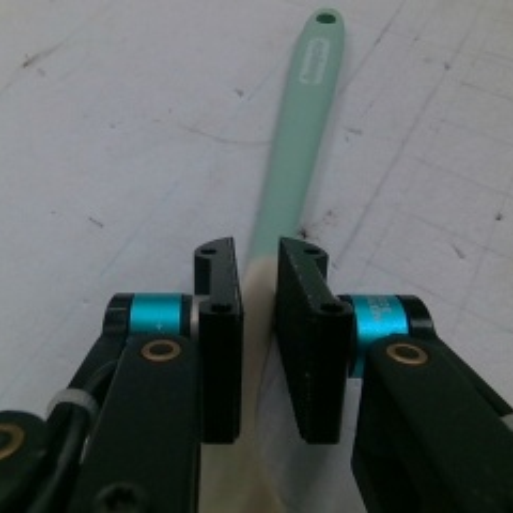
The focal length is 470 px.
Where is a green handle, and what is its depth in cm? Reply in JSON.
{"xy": [317, 52], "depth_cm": 15.9}
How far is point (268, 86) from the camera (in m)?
0.154
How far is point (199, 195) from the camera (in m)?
0.132
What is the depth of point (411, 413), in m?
0.057
